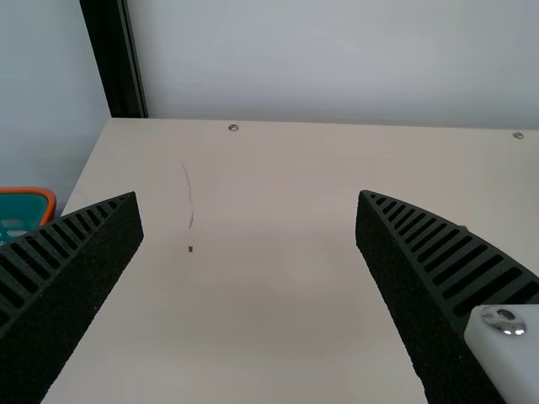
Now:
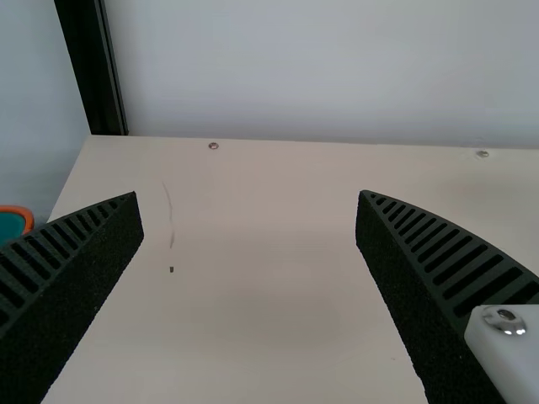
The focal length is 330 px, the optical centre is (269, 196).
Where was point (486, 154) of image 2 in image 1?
[521, 136]
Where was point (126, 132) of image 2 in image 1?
[146, 115]
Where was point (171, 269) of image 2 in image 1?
[191, 250]
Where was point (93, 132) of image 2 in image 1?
[113, 115]
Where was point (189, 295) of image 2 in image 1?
[208, 276]
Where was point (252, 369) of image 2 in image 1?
[272, 351]
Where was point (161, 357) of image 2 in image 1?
[180, 337]
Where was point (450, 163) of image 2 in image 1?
[482, 146]
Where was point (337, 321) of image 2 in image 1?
[361, 305]
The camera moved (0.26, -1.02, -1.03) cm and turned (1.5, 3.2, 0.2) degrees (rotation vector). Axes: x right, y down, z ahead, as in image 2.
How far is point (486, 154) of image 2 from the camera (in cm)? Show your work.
Match in image 1: (521, 136)
Lens distortion: small
With the camera's turn undone = (521, 136) rotated by (-1.5, -3.2, -0.2) degrees = (492, 146)
Shift in y = 146 - 154 = -8 px, too small to triangulate
Depth by eye ≈ 54.3 cm
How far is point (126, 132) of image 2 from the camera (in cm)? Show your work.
Match in image 1: (146, 115)
Lens distortion: small
With the camera's turn undone = (146, 115) rotated by (-1.5, -3.2, -0.2) degrees = (125, 123)
Shift in y = 123 - 132 = -9 px, too small to triangulate
Depth by eye ≈ 48.8 cm
